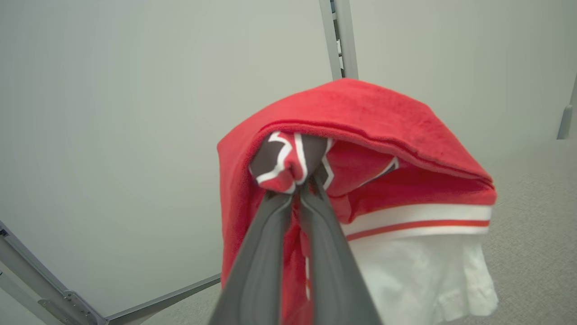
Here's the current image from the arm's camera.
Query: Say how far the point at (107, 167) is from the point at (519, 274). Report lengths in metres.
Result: 0.84 m.
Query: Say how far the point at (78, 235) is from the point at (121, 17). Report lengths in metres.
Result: 0.60 m.
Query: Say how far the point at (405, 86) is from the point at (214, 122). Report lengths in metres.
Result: 0.58 m.
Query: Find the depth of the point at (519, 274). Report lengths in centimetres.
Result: 28 cm.
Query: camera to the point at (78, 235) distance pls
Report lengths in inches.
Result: 24 in.
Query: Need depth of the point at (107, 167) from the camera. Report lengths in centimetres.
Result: 56 cm.
